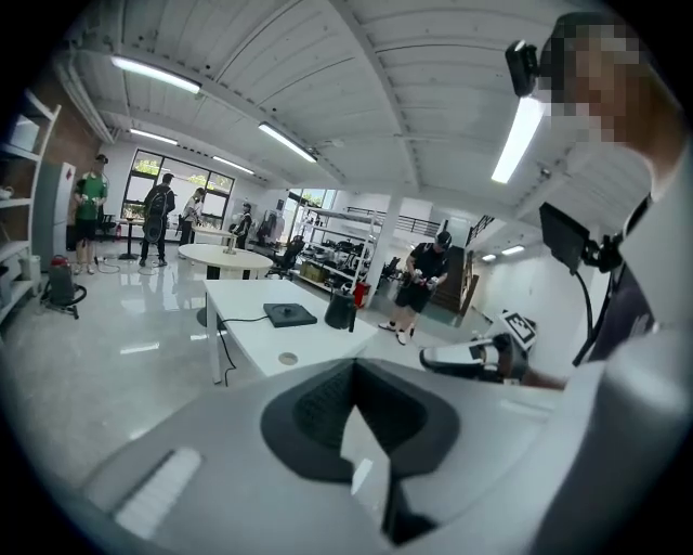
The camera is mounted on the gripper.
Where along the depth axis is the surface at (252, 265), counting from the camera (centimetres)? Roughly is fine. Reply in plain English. The camera is separated from the surface at (252, 265) by 137 centimetres.
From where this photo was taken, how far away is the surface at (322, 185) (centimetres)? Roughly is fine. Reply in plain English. Seen from the camera, the surface at (322, 185) lies at a depth of 415 centimetres.
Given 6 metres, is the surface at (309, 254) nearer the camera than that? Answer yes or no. yes
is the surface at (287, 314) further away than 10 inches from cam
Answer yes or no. yes
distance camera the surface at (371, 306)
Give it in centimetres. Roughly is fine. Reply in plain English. The camera sees the surface at (371, 306) at a depth of 363 centimetres.
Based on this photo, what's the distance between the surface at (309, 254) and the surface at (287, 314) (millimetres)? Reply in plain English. distance from the surface at (309, 254) to the surface at (287, 314) is roughly 3329 millimetres
